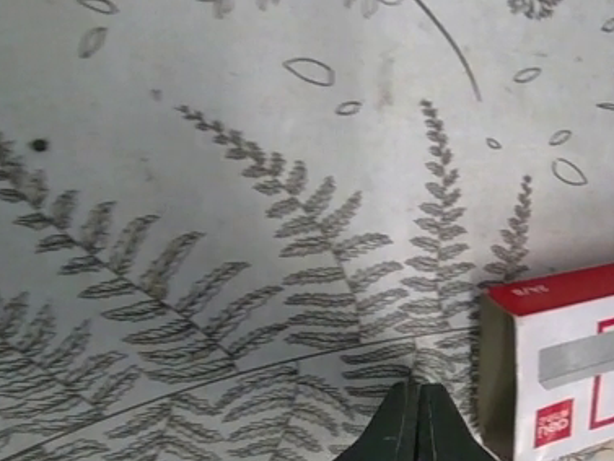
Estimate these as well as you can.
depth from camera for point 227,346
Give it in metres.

0.134 m.

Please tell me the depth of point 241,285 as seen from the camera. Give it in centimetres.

13.2 cm.

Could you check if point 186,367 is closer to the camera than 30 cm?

Yes.

